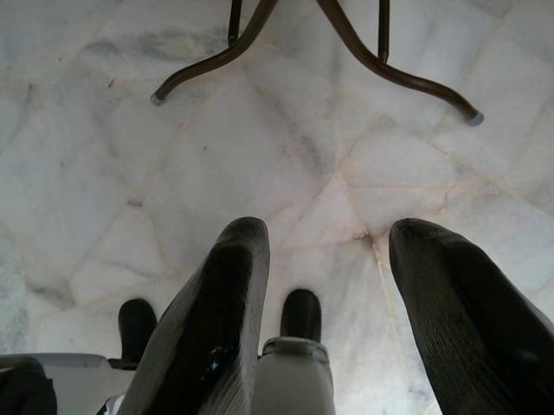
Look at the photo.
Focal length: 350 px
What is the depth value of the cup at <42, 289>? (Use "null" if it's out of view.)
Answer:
null
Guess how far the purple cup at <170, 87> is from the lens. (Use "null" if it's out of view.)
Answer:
null
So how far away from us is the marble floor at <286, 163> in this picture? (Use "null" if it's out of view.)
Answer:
Around 70.0 centimetres.
